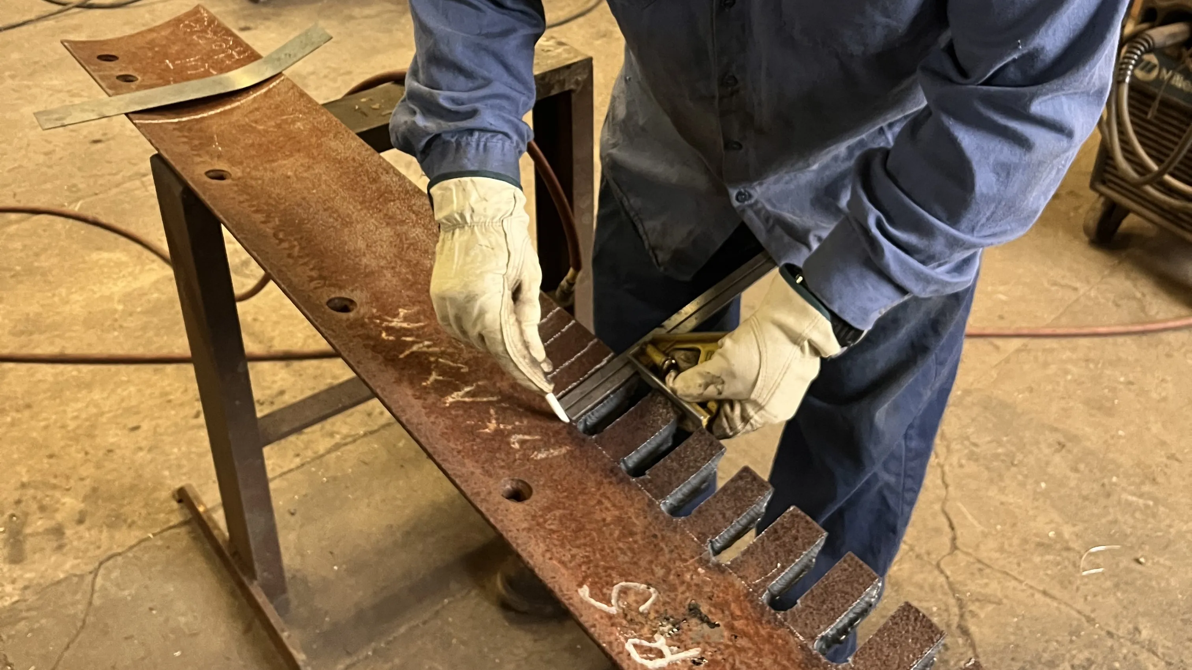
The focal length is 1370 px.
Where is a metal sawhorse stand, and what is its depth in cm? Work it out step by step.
Position in the image: (227, 339)
Edges: (184, 501), (555, 43)
Size in pixels = sqrt((555 - 184)^2 + (501 - 43)^2) = 589 px
True size ≈ 74.0 cm
Distance = focal length * true size / size in pixels = 1370 * 74.0 / 589 = 172.1 cm
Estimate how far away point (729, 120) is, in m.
1.361
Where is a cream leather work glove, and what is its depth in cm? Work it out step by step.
Position in the image: (490, 274)
Edges: (461, 177), (552, 405)
Size in pixels = sqrt((552 - 461)^2 + (405 - 177)^2) = 245 px
True size ≈ 23.2 cm
Distance = focal length * true size / size in pixels = 1370 * 23.2 / 245 = 129.7 cm
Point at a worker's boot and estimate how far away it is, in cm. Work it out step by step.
Position in the image: (526, 590)
Edges: (500, 569), (560, 617)
Size in pixels = sqrt((560 - 500)^2 + (617 - 569)^2) = 77 px
True size ≈ 10.8 cm
Distance = focal length * true size / size in pixels = 1370 * 10.8 / 77 = 192.2 cm
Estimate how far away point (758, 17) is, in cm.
125.1
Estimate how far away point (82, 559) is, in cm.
196.2
